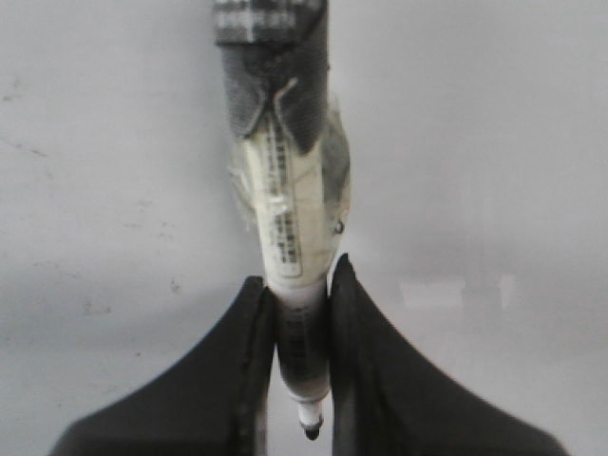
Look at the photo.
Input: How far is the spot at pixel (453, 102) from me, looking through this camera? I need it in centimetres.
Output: 12.0 cm
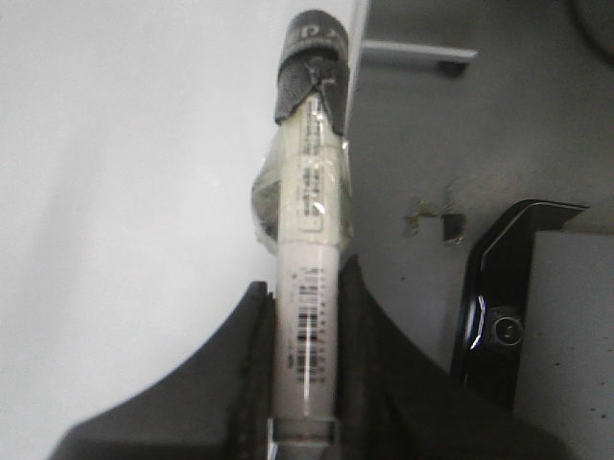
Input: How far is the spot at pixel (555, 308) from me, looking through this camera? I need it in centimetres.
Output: 72.9 cm
